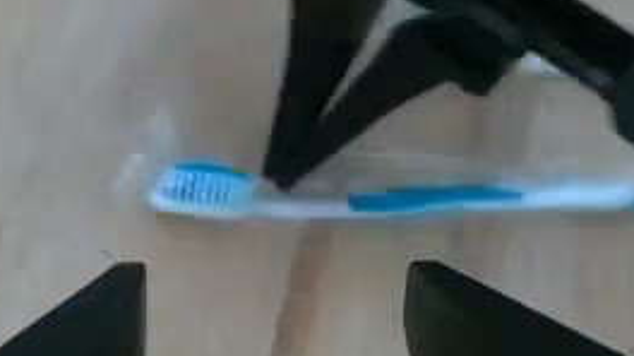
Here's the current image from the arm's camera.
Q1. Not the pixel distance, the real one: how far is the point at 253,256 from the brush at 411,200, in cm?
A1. 5.7 centimeters

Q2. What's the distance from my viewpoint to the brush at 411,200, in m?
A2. 0.270 meters

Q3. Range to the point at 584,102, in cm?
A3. 31.0 centimeters

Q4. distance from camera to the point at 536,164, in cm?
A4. 29.4 centimeters

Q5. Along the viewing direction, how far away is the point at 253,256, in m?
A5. 0.252 meters

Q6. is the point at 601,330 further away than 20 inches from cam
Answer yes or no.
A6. No

